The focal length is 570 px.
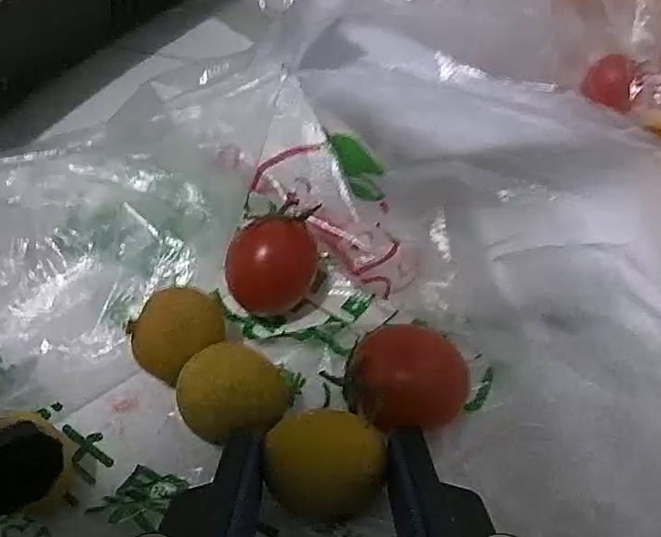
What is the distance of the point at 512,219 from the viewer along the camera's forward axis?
0.484 ft

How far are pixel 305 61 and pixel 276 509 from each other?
119 millimetres

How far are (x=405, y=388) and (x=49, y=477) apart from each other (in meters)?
0.079

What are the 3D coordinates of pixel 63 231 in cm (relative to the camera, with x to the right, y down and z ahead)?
(-9.2, -1.3, 17.9)

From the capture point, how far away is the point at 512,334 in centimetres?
13.9

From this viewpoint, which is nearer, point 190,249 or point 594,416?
point 594,416

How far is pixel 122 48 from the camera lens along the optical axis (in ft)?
1.046

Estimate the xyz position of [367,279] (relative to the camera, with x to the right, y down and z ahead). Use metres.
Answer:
(0.010, 0.003, 0.157)

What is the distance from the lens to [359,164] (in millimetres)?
151

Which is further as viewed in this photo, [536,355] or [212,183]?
[212,183]

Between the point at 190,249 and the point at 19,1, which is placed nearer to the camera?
the point at 190,249

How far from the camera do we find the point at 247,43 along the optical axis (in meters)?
0.306

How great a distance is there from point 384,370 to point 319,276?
0.048m

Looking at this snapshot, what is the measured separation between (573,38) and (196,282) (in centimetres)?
16.9

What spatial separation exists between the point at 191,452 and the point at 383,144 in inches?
3.73

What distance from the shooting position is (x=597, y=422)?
130mm

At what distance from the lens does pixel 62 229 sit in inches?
7.05

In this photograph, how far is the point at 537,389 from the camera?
13.5cm

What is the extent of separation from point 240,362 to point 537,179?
0.095 m

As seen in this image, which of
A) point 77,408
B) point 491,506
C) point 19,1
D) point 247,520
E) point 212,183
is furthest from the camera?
point 19,1

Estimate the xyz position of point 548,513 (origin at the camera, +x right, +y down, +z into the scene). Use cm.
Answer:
(5.2, 5.8, 11.8)

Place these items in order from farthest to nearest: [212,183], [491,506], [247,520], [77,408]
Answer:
[212,183], [77,408], [491,506], [247,520]

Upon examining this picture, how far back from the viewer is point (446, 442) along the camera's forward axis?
0.439 ft
